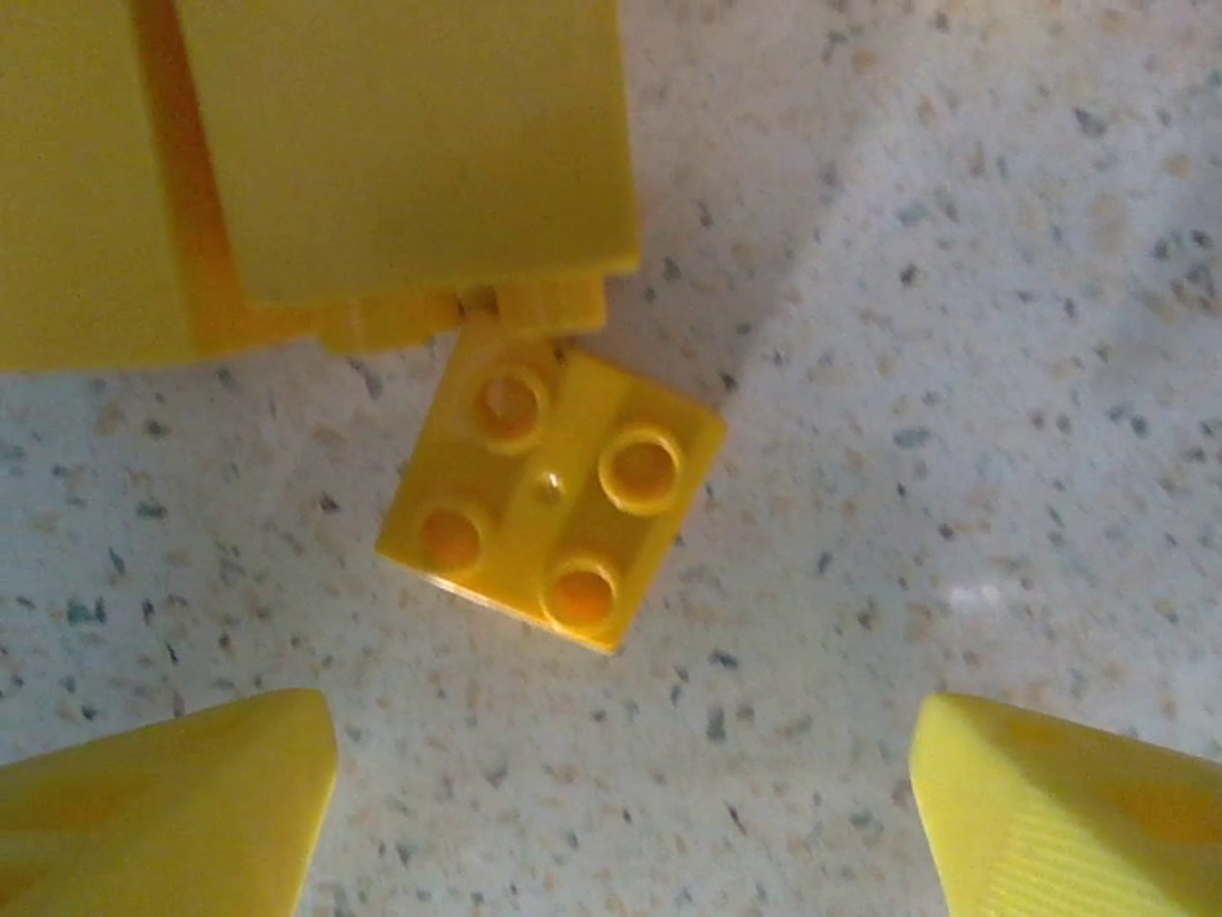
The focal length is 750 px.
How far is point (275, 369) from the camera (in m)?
0.090
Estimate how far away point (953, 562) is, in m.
0.098
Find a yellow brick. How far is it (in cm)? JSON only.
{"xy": [556, 501], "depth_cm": 8.4}
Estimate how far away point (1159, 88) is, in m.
0.084
